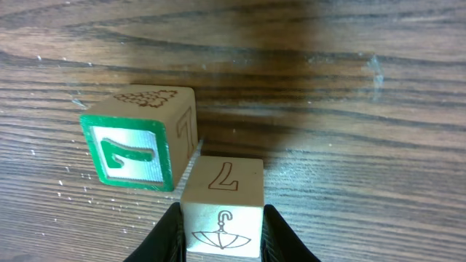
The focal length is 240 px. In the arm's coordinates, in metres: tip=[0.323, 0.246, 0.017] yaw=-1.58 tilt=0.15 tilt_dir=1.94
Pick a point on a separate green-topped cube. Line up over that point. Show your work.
Separate green-topped cube: at (140, 126)
Going straight down, the gripper lands at: (230, 216)
Offset right in the picture ~ -0.027 m
Offset up in the picture ~ 0.042 m
Picture right, in the arm's axes = (cos(yaw), sin(yaw)) = (cos(-1.58), sin(-1.58)) = (-0.009, -1.000)
Picture up, in the arm's axes = (-sin(yaw), cos(yaw)) = (1.000, -0.009)
Move = offset right * picture right + offset up * picture up = -0.027 * (-0.009, -1.000) + 0.042 * (1.000, -0.009) = (0.042, 0.027) m
Goal = tip + move = (0.323, 0.246) + (0.042, 0.027) = (0.365, 0.273) m
Distance to move = sqrt(0.042**2 + 0.027**2) = 0.050 m
Lined up to begin with (within 0.02 m)? 0.050 >= 0.02, so no
